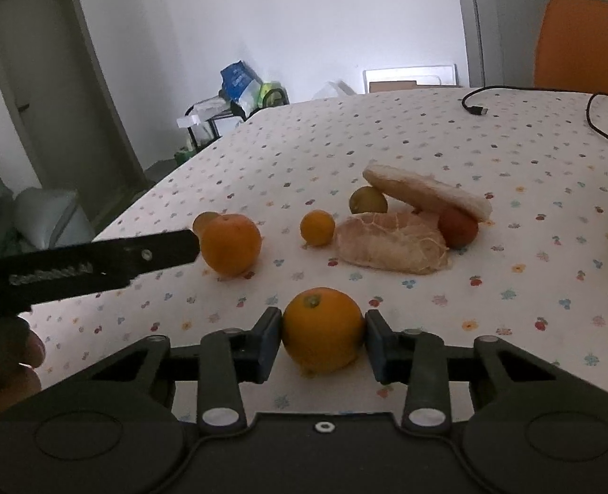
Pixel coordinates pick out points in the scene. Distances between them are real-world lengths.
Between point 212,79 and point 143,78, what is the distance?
642 mm

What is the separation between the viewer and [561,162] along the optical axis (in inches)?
9.46

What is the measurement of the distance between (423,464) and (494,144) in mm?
322

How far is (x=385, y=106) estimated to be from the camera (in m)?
0.442

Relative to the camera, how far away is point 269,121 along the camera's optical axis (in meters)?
0.517

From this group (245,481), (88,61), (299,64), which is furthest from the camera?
(88,61)

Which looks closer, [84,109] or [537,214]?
[537,214]

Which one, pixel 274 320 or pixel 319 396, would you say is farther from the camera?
pixel 319 396

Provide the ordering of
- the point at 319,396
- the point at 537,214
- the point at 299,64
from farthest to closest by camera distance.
the point at 299,64, the point at 537,214, the point at 319,396

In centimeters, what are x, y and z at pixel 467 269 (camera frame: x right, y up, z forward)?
(9.3, -1.4, 18.6)

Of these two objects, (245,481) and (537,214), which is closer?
(245,481)

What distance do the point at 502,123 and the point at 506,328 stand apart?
0.894 ft

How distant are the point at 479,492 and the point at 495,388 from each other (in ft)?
0.097

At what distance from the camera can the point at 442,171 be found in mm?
275

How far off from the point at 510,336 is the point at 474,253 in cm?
6.4

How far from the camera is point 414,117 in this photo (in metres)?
0.388

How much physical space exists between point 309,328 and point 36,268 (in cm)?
10.3

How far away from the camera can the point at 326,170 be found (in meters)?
0.328

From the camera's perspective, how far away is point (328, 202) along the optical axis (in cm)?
28.2

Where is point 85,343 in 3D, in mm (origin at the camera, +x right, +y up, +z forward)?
(-164, -73, 220)

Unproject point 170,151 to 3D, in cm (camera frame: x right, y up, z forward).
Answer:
(-104.3, 72.7, 252.2)

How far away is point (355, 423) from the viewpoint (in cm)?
5.7

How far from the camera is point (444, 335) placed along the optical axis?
15.8 cm
